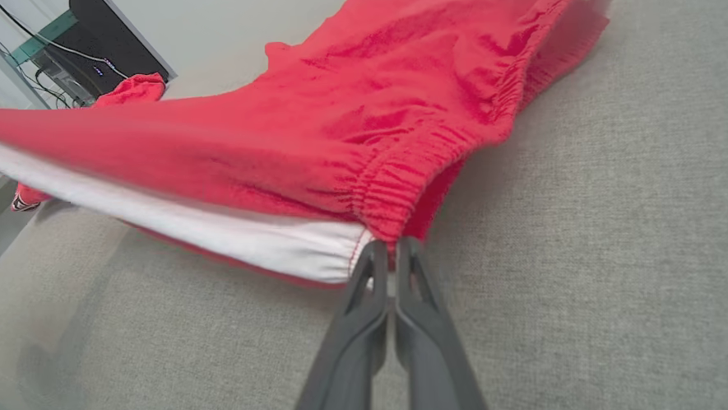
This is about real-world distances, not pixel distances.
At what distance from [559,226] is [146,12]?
1.114 metres

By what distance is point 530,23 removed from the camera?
0.194 meters

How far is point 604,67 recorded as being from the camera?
19.9cm

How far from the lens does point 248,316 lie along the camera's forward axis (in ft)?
0.698

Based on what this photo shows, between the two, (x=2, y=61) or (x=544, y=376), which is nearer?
(x=544, y=376)

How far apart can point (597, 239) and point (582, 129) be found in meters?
0.060

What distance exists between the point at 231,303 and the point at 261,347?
1.56 inches

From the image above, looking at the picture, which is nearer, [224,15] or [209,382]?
[209,382]

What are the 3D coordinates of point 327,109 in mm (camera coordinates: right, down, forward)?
(-21, -56, 238)

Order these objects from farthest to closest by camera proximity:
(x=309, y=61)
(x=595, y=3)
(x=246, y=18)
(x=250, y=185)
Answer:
(x=246, y=18)
(x=309, y=61)
(x=595, y=3)
(x=250, y=185)

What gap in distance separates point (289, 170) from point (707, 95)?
175 millimetres

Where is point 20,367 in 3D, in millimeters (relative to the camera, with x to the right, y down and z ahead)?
(-253, 120, 301)

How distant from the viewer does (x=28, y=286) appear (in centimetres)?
37.7

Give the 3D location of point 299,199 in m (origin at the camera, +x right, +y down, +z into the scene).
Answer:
(-0.022, -0.002, 0.138)

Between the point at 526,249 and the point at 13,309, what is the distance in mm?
438

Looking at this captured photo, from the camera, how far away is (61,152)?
19.4 cm

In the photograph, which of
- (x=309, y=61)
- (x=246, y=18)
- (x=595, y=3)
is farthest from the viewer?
(x=246, y=18)

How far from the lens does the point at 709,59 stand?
0.568 feet

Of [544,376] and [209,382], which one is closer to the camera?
[544,376]

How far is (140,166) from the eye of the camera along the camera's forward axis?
0.572 ft

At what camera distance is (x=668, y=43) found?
0.628ft

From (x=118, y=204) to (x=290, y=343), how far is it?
0.322 ft

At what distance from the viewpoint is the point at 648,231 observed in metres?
0.138
